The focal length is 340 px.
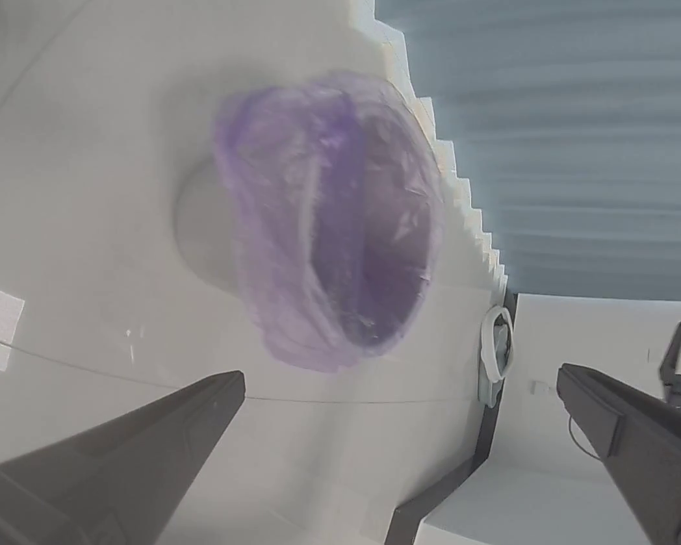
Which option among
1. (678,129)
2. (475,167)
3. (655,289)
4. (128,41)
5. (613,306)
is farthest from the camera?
(613,306)

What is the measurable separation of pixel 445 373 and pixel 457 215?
0.60 meters

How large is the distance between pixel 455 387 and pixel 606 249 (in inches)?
33.88

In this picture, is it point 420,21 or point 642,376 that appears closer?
point 420,21

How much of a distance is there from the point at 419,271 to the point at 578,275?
1.55 metres

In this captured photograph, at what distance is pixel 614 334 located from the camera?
5.136 feet

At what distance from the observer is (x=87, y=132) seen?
0.926 feet

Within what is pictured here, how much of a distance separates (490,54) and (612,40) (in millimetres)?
262

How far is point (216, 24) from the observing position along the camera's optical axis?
36.9 cm

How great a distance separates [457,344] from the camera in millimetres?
1315

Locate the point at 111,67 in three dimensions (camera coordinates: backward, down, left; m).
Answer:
(-0.282, -0.200, 0.252)

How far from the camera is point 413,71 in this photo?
2.272 ft

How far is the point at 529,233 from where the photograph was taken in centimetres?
124.6

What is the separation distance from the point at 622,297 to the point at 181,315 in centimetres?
210.8

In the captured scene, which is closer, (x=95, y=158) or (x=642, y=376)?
(x=95, y=158)

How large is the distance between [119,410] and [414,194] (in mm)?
405

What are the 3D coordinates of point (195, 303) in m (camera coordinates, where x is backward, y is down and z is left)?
(-0.423, 0.043, 0.183)

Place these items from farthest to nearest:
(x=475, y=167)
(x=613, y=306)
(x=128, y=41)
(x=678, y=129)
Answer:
(x=613, y=306), (x=475, y=167), (x=678, y=129), (x=128, y=41)

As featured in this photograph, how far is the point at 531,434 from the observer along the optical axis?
1.72 m

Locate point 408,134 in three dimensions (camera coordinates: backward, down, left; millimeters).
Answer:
(-287, -126, -61)

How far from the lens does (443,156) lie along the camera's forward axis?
1.01m

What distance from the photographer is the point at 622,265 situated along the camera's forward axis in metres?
1.20
